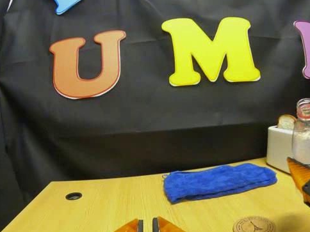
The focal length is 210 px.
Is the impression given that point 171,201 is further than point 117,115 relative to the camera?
No

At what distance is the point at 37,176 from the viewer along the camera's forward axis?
708 mm

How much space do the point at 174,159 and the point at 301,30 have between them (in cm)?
82.5

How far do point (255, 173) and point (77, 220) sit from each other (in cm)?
53.5

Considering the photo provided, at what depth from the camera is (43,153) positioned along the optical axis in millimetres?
718

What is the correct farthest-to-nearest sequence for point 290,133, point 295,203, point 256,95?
point 256,95, point 290,133, point 295,203

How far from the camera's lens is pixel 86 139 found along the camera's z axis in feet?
2.302

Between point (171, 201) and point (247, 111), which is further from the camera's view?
point (247, 111)

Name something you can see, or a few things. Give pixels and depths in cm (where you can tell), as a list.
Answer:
- bottle (309, 136)
- wooden table (74, 229): 36.8 cm
- round brown coaster (254, 228): 32.8 cm
- white toaster (276, 140): 62.3 cm
- blue towel (218, 183): 53.0 cm

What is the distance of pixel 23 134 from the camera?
705 mm

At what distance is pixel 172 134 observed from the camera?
2.290 ft

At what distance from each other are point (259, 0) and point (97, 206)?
3.549 ft

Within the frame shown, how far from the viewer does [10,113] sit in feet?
2.239

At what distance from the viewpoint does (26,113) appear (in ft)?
2.269

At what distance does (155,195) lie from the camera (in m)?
0.548

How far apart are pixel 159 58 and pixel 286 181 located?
637 mm

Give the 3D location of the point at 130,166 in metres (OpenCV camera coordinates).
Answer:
(-0.087, 0.204, 0.714)

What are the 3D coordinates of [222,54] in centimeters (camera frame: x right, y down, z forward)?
(24.6, -25.9, 69.3)
